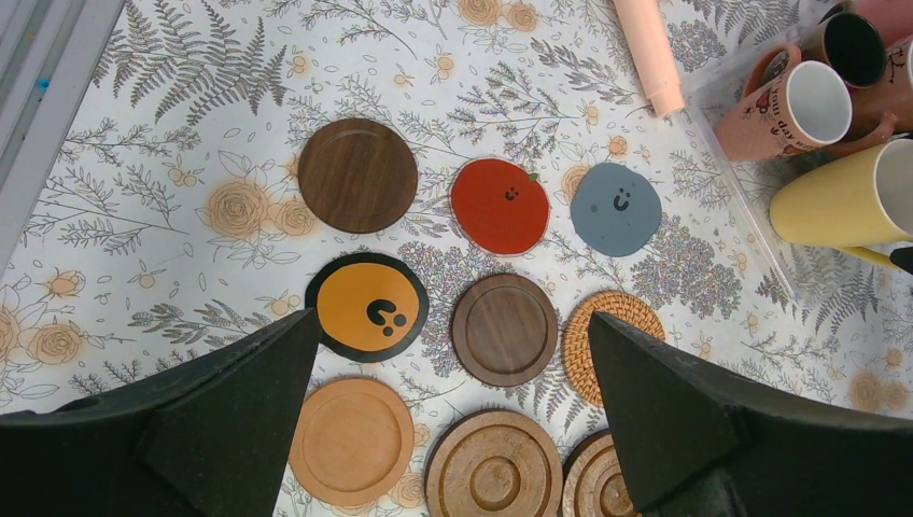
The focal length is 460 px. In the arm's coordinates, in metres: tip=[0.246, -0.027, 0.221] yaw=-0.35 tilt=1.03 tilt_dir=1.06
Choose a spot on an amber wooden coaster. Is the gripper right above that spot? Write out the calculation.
Amber wooden coaster: at (492, 476)
Spot straight below the gripper: (385, 323)
Error right in the image: about 0.084 m
Error up in the image: about -0.116 m
Image right, in the arm's axes = (cos(yaw), sin(yaw)) = (cos(-0.35), sin(-0.35)) = (0.939, -0.343)
Image up, in the arm's axes = (-sin(yaw), cos(yaw)) = (0.343, 0.939)
Move = error right * image right + error up * image up = 0.084 * (0.939, -0.343) + (-0.116) * (0.343, 0.939) = (0.039, -0.138) m
Target = tip + move = (0.246, -0.027) + (0.039, -0.138) = (0.285, -0.165) m
Distance to move = sqrt(0.039^2 + (-0.138)^2) = 0.143 m
Lined up (within 0.02 m)? 0.143 >= 0.02, so no
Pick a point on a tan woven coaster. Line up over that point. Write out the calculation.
Tan woven coaster: at (578, 358)
Spot straight below the gripper: (385, 323)
Error right in the image: about 0.159 m
Error up in the image: about -0.027 m
Image right, in the arm's axes = (cos(yaw), sin(yaw)) = (cos(-0.35), sin(-0.35)) = (0.939, -0.343)
Image up, in the arm's axes = (-sin(yaw), cos(yaw)) = (0.343, 0.939)
Move = error right * image right + error up * image up = 0.159 * (0.939, -0.343) + (-0.027) * (0.343, 0.939) = (0.140, -0.080) m
Target = tip + move = (0.246, -0.027) + (0.140, -0.080) = (0.386, -0.107) m
Distance to move = sqrt(0.140^2 + (-0.080)^2) = 0.161 m
Lined up to begin with (within 0.02 m)? 0.161 >= 0.02, so no
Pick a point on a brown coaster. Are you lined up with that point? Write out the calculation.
Brown coaster: at (356, 164)
Spot straight below the gripper: (385, 323)
Error right in the image: about -0.026 m
Error up in the image: about 0.120 m
Image right, in the arm's axes = (cos(yaw), sin(yaw)) = (cos(-0.35), sin(-0.35)) = (0.939, -0.343)
Image up, in the arm's axes = (-sin(yaw), cos(yaw)) = (0.343, 0.939)
Move = error right * image right + error up * image up = -0.026 * (0.939, -0.343) + 0.120 * (0.343, 0.939) = (0.017, 0.122) m
Target = tip + move = (0.246, -0.027) + (0.017, 0.122) = (0.263, 0.095) m
Distance to move = sqrt(0.017^2 + 0.122^2) = 0.123 m
Lined up (within 0.02 m)? 0.123 >= 0.02, so no
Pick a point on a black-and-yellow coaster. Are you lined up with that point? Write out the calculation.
Black-and-yellow coaster: at (366, 295)
Spot straight below the gripper: (385, 323)
Error right in the image: about -0.015 m
Error up in the image: about 0.021 m
Image right, in the arm's axes = (cos(yaw), sin(yaw)) = (cos(-0.35), sin(-0.35)) = (0.939, -0.343)
Image up, in the arm's axes = (-sin(yaw), cos(yaw)) = (0.343, 0.939)
Move = error right * image right + error up * image up = -0.015 * (0.939, -0.343) + 0.021 * (0.343, 0.939) = (-0.007, 0.025) m
Target = tip + move = (0.246, -0.027) + (-0.007, 0.025) = (0.239, -0.002) m
Distance to move = sqrt((-0.007)^2 + 0.025^2) = 0.026 m
Lined up (within 0.02 m)? 0.026 >= 0.02, so no
